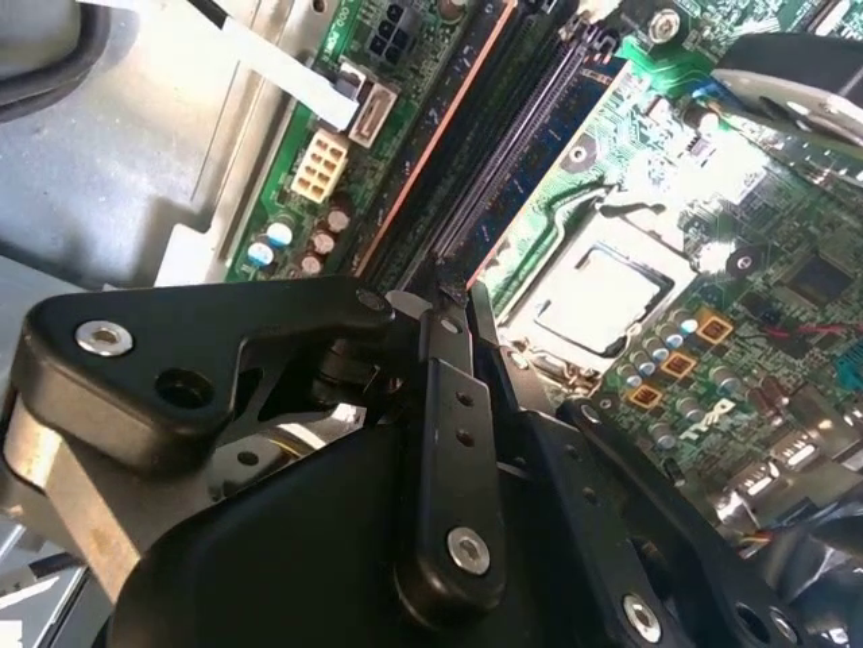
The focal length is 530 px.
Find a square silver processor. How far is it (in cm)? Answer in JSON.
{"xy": [615, 277], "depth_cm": 18.4}
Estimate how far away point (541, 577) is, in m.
0.073
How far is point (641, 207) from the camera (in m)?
0.173
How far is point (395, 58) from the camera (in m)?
0.136
